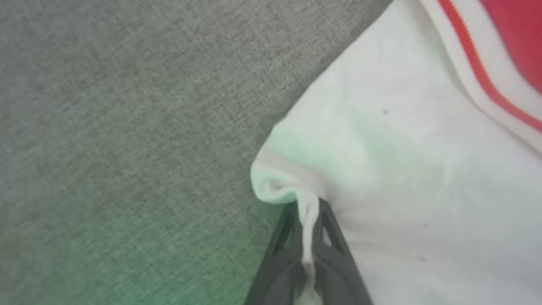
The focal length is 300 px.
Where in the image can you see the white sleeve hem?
(283, 180)

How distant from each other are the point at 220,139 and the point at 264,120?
18 millimetres

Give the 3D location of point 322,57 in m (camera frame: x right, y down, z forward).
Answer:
(0.020, -0.038, 0.118)

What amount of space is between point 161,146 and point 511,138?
122mm

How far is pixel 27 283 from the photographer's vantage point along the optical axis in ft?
0.363

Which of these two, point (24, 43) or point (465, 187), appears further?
point (24, 43)

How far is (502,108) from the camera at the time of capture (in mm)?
92

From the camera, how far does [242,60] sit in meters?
0.118

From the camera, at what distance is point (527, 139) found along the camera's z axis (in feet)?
0.292

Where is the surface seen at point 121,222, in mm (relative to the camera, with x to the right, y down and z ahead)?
(-52, 25, 112)

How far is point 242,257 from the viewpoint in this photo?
4.30 inches

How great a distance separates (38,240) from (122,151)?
42 mm

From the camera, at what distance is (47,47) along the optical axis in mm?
120

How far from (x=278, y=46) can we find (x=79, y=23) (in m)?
0.075

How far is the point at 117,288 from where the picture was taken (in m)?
0.109

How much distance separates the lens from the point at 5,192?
0.115m

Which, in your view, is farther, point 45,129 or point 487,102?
point 45,129
